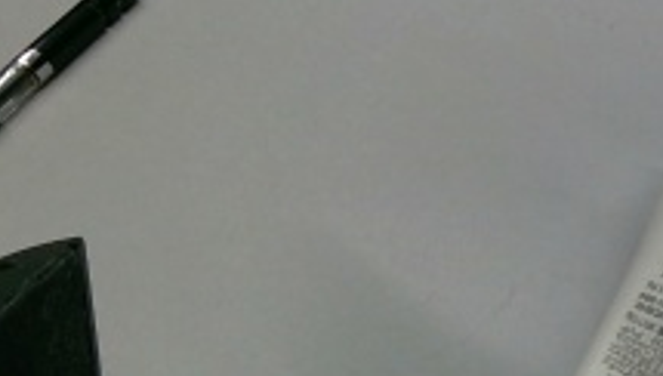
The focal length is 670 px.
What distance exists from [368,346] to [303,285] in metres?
0.022

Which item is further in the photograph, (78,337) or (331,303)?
(331,303)

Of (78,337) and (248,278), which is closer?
(78,337)

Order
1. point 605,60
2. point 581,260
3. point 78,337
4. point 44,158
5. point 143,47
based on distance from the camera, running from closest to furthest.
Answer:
1. point 78,337
2. point 581,260
3. point 605,60
4. point 44,158
5. point 143,47

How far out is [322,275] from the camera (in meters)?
0.153

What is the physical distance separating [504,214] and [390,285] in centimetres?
3.1

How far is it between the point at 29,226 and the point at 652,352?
0.159 m

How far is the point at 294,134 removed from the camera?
184 mm

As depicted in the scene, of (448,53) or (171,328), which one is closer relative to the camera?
(171,328)

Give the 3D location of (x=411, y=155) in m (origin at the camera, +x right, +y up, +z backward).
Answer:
(0.020, 0.008, -0.169)

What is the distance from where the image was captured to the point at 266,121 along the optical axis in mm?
189

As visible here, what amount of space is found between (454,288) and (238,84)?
0.315ft

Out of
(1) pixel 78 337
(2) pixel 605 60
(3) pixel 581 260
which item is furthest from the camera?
(2) pixel 605 60

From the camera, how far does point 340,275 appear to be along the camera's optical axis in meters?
0.152

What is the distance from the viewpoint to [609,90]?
0.166 metres

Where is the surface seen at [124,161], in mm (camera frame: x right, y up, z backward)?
(-59, 7, -194)

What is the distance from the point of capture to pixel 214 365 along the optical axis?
0.146 metres

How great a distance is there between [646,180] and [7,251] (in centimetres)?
16.3

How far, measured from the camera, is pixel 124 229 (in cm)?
17.7

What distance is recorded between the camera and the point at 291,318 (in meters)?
0.148

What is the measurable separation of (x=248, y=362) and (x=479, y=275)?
0.174 feet

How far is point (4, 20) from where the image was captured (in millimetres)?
260

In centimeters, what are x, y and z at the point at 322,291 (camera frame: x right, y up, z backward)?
(-0.2, -2.3, -15.1)
